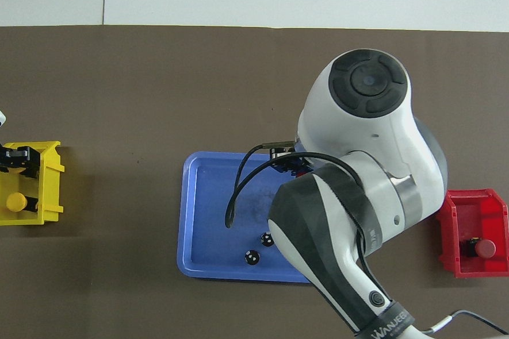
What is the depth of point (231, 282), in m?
0.836
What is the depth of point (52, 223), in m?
0.846
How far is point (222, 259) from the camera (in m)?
0.841
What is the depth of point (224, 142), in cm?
87.6
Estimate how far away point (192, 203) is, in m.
0.844
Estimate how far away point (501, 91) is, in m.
0.883
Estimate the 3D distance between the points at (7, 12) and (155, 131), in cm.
45.5
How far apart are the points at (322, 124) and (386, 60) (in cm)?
7.9
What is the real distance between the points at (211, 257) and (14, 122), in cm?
53.5
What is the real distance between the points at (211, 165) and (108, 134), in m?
0.239
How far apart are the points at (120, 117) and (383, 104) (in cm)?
69.4
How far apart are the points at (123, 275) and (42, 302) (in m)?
0.175
